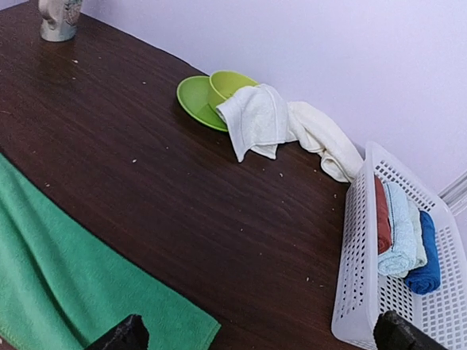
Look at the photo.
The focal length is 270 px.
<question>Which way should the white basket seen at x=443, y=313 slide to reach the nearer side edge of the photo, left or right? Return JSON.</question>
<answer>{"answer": "right"}</answer>
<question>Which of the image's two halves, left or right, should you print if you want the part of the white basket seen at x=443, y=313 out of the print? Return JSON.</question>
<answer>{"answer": "left"}</answer>
